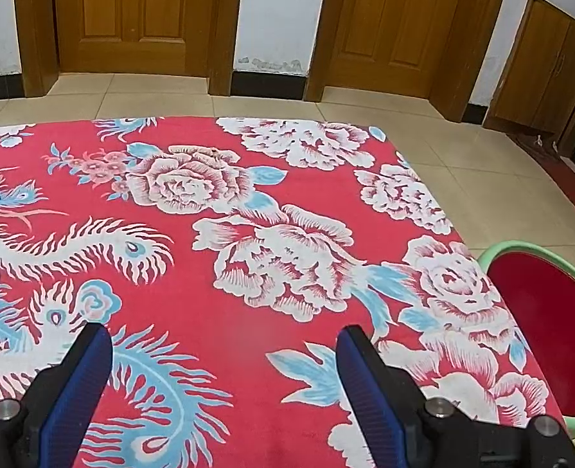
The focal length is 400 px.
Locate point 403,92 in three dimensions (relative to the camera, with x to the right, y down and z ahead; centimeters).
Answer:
(70.4, -82.0, 217.2)

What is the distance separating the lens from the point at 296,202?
36.1 cm

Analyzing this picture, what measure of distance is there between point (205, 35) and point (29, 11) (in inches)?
32.92

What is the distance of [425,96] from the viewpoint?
2222 millimetres

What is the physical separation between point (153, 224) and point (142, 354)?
11.9 centimetres

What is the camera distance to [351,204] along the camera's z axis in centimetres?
37.5

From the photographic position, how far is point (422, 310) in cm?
29.4

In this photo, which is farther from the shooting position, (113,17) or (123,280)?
(113,17)

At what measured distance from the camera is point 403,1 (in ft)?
5.807

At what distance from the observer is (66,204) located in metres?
0.303

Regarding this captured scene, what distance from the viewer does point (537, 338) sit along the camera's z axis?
48.1cm

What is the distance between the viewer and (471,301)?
12.24 inches

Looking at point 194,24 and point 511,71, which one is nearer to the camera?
point 194,24

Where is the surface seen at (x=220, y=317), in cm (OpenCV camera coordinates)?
(-4.4, 5.6, 25.7)

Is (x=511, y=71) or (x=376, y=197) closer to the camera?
(x=376, y=197)

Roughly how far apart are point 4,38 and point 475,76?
7.813 feet

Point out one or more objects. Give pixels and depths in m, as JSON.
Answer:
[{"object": "table", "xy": [246, 445], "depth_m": 0.198}]

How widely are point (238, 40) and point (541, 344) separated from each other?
1.591 meters
